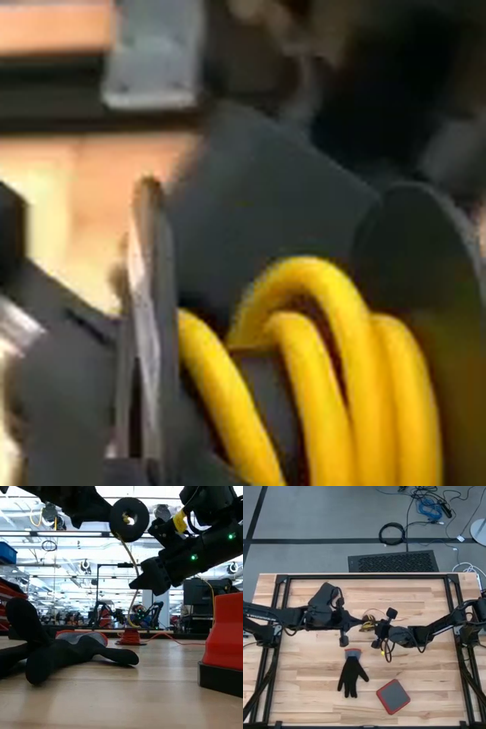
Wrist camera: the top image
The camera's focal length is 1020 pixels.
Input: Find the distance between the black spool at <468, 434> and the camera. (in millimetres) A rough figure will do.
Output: Around 119 millimetres.
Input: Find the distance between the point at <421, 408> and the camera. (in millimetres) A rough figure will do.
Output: Around 123 millimetres.
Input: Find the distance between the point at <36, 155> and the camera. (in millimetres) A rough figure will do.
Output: Around 566 millimetres.
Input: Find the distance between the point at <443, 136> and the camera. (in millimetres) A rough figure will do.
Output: Around 238 millimetres.
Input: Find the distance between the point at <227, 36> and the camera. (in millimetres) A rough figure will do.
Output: Around 564 millimetres.
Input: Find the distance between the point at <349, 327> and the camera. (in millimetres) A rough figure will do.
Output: Around 129 millimetres.
